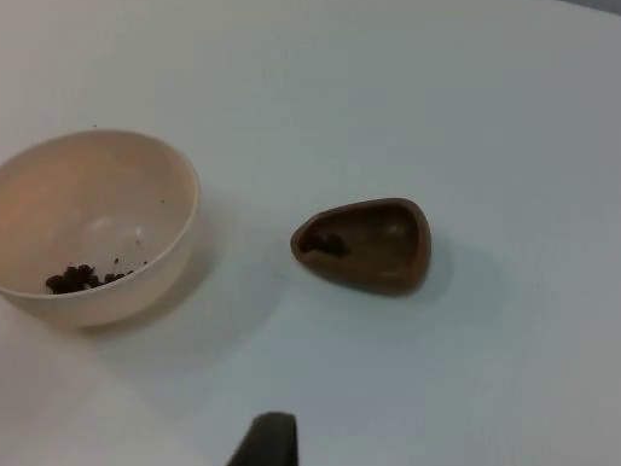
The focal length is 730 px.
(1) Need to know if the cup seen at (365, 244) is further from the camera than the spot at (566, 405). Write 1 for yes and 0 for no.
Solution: 1
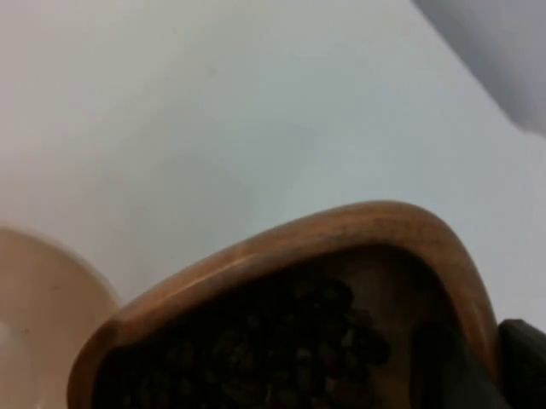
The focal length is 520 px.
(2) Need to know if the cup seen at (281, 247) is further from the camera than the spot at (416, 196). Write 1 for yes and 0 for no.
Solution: 0
